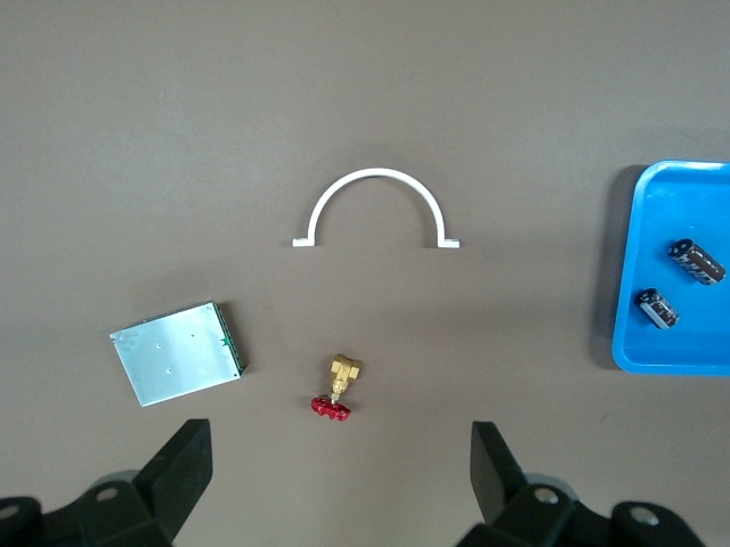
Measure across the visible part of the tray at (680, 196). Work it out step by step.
Actual size ≈ 26.3 cm
Opposite edges: (671, 161), (671, 373)
Apparent size = 373 - 161 = 212 px
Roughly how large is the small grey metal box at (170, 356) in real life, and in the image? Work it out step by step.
Actual size ≈ 13.2 cm
Opposite edges: (125, 370), (229, 338)
Apparent size = sqrt((229 - 125)^2 + (370 - 338)^2) = 109 px
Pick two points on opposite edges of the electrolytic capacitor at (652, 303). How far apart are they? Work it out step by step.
Actual size ≈ 5.5 cm
Opposite edges: (642, 291), (672, 326)
Apparent size = sqrt((672 - 642)^2 + (326 - 291)^2) = 46 px
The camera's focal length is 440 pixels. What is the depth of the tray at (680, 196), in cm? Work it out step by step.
Distance from the camera = focal length * actual size / apparent size = 440 * 26.3 / 212 = 54.6 cm
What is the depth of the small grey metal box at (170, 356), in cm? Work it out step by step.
Distance from the camera = focal length * actual size / apparent size = 440 * 13.2 / 109 = 53.3 cm
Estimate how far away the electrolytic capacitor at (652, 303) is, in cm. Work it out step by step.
Distance from the camera = focal length * actual size / apparent size = 440 * 5.5 / 46 = 52.6 cm
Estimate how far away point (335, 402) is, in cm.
56.4
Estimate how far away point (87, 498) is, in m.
0.10
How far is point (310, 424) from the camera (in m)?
0.59
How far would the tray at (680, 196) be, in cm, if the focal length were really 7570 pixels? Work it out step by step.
Distance from the camera = focal length * actual size / apparent size = 7570 * 26.3 / 212 = 939.1 cm
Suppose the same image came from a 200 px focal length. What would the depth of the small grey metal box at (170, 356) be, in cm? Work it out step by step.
Distance from the camera = focal length * actual size / apparent size = 200 * 13.2 / 109 = 24.2 cm
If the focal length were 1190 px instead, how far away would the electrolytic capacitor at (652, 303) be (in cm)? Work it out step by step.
Distance from the camera = focal length * actual size / apparent size = 1190 * 5.5 / 46 = 142.3 cm
